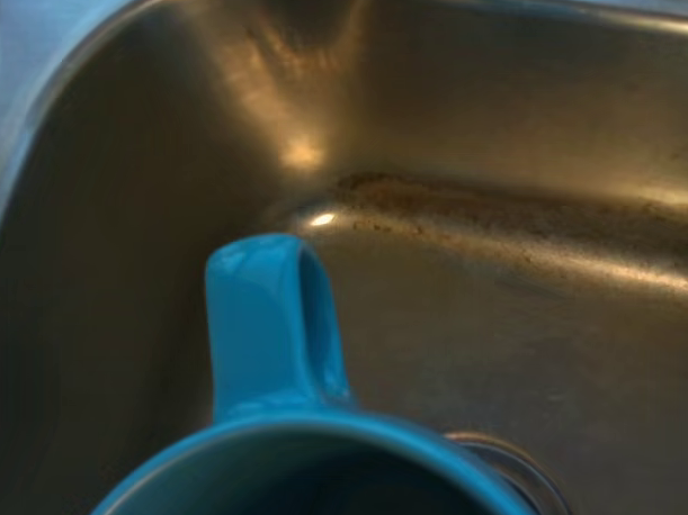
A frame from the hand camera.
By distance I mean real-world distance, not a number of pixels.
The distance from the spot at pixel <661, 310> to the spot at pixel <685, 353> is 2.1 centimetres.
Going straight from the spot at pixel <315, 218> to the spot at pixel <608, 378> covers 16.2 centimetres.
The camera's distance to the spot at pixel <654, 353> comes out to 30.7 centimetres.
In this image, the depth of the spot at pixel <661, 310> is roughly 31.1 centimetres.
Relative to the spot at pixel <685, 353>, the spot at pixel <315, 218> is further back by 4.8 centimetres.
The 3D distance between the spot at pixel <598, 173> and the spot at pixel <654, 353> comes to 8.6 centimetres.
